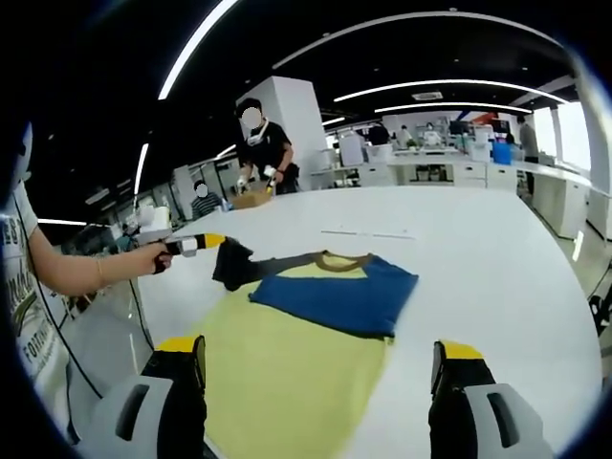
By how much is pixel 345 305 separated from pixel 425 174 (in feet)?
15.671

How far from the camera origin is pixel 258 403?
0.620ft

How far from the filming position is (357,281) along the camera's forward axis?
370 millimetres

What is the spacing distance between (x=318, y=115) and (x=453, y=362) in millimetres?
3626

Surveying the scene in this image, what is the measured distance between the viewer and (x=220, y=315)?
0.367 metres

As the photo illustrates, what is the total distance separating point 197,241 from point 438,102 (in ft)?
22.388

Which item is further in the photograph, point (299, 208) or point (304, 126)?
point (304, 126)

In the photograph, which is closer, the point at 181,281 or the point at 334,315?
the point at 334,315

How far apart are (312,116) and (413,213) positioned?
2983mm

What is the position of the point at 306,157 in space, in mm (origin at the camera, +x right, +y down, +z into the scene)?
(-136, -1330, 2788)

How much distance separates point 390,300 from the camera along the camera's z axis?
29.8 cm

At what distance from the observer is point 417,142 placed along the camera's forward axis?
14.682 feet

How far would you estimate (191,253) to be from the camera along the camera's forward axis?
0.338 meters

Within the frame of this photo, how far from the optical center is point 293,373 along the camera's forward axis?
227 mm

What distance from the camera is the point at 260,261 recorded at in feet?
1.813

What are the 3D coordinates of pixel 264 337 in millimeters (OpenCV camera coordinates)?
(-82, 144, 297)

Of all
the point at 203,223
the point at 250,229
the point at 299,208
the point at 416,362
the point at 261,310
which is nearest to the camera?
the point at 416,362

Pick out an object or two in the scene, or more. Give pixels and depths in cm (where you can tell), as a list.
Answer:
- yellow T-shirt (287, 373): 22.8 cm
- cardboard box (251, 198): 133.4 cm
- big white table (497, 258)
- masked person (260, 143): 144.3 cm
